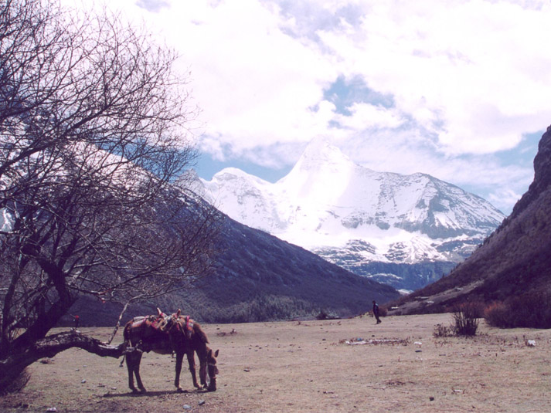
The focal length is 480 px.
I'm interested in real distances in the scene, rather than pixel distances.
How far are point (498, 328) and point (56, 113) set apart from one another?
60.4ft

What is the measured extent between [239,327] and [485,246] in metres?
35.9

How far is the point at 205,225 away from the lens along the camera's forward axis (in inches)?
358

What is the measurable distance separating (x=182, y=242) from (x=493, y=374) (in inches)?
245

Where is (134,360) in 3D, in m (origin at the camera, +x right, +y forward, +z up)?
(-2.63, 9.05, -2.86)

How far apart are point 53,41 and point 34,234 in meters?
3.02

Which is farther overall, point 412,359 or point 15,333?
point 412,359

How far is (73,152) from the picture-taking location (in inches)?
276

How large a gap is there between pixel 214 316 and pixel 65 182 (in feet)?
247

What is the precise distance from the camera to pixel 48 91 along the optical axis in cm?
676

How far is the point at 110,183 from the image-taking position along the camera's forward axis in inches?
285

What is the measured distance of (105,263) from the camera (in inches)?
319

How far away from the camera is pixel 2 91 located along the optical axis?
6530 mm

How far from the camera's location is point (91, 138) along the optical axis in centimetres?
709

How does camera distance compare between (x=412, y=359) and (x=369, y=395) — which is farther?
(x=412, y=359)

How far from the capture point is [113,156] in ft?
25.3

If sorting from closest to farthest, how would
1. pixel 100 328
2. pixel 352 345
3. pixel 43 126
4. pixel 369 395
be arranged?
pixel 43 126
pixel 369 395
pixel 352 345
pixel 100 328

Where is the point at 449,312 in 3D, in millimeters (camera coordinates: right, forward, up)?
(13015, 35914, -7926)

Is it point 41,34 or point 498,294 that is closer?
point 41,34

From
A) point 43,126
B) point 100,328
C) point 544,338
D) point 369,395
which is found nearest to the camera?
point 43,126

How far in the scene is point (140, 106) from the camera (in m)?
7.57

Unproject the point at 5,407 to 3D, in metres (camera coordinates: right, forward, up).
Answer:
(-4.62, 8.38, -3.44)

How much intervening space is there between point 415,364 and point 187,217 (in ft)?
19.4
